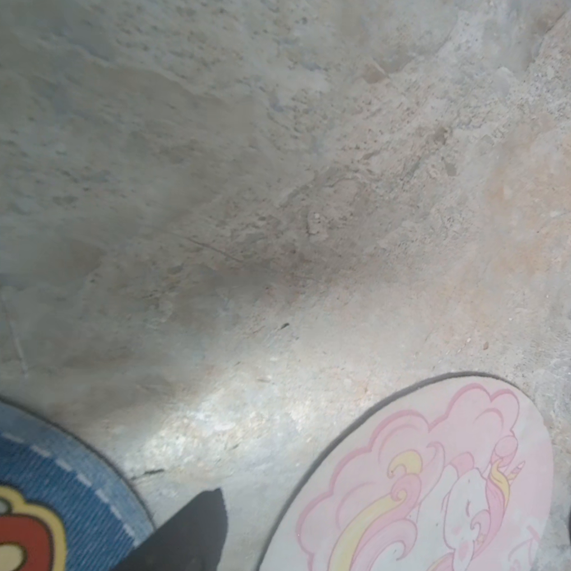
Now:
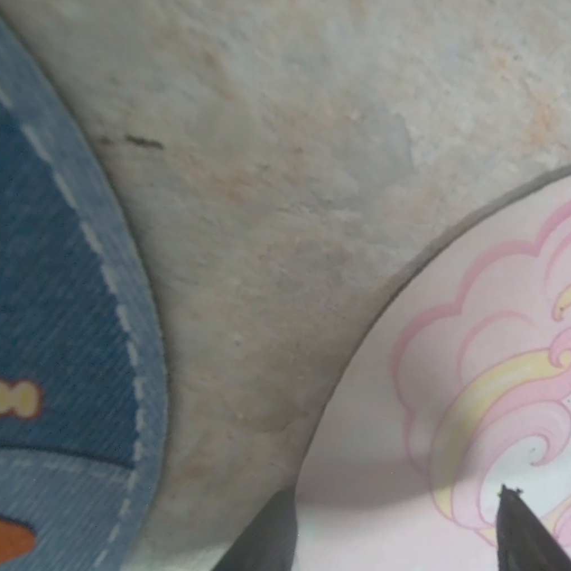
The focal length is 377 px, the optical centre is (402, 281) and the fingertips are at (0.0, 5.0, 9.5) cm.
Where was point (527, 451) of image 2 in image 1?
[392, 553]
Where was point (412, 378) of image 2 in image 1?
[309, 536]
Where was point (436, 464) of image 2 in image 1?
out of view
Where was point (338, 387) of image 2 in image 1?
[265, 556]
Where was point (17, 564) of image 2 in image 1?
out of view
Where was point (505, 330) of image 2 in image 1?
[361, 493]
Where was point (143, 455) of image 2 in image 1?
out of view
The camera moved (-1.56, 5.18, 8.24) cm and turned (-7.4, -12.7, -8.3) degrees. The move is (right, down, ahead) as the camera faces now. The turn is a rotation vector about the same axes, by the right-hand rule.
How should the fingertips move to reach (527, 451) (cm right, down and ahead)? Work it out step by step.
In image 1: (392, 553)
Lens distortion: small
Without the rotation = (392, 553) rotated by (7.4, 12.7, 8.3) degrees = (440, 489)
Parallax in x = 440 - 527 = -87 px
Pixels from centre = 440 - 402 = 38 px
Depth = (focal length * move right - pixels from centre * move ahead) / parallax = (377 * (-1.56) - 38 * 8.24) / (-87) = (-588.12 - 313.12) / (-87) = -901.24 / (-87) = 10.4 cm
Right of the camera ~ 3.5 cm
Down from the camera ~ 4.4 cm
Offset = (right, down, depth) - fingertips = (3.5, 4.4, 10.4) - (0.0, 5.0, 9.5) = (3.5, -0.6, 0.9) cm
Would the fingertips close on that exact spot? maybe
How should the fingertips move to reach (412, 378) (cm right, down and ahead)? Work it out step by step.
In image 1: (309, 536)
Lens distortion: small, but non-square pixels can throw off triangulation
Depth ~ 9.0 cm
Right of the camera = (x - centre x) * depth / focal length = (412 - 402) * 9.0 / 377 = 0.2 cm
Down from the camera = (y - centre y) * depth / focal length = (378 - 281) * 9.0 / 377 = 2.3 cm
Offset = (right, down, depth) - fingertips = (0.2, 2.3, 9.0) - (0.0, 5.0, 9.5) = (0.2, -2.7, -0.5) cm
Would the fingertips close on that exact spot? no
